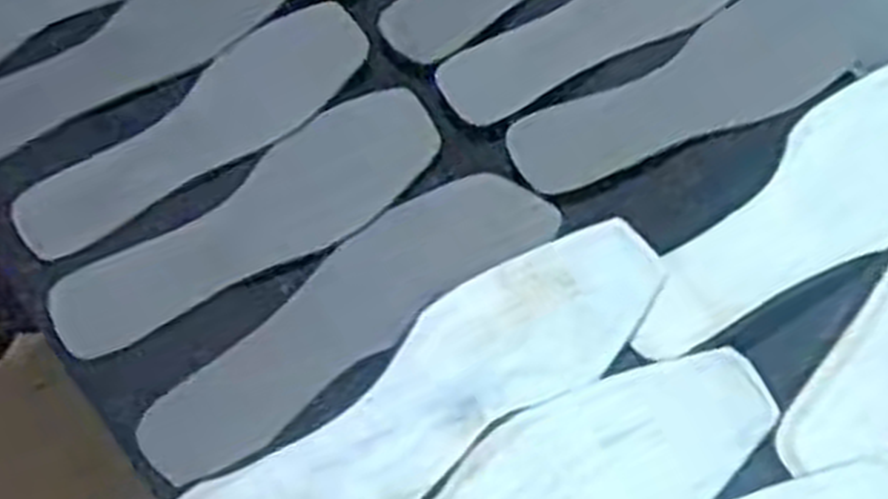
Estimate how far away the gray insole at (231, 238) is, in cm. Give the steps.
Opposite edges: (64, 346), (429, 116)
Actual size ≈ 24.5 cm
Apparent size = √((429 - 64)² + (346 - 116)²) = 431 px
Focal length ≈ 1120 px
Depth = focal length · actual size / apparent size = 1120 · 24.5 / 431 = 63.7 cm
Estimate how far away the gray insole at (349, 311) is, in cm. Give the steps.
Opposite edges: (147, 461), (524, 187)
Actual size ≈ 24.8 cm
Apparent size = √((524 - 147)² + (461 - 187)²) = 466 px
Depth = focal length · actual size / apparent size = 1120 · 24.8 / 466 = 59.6 cm
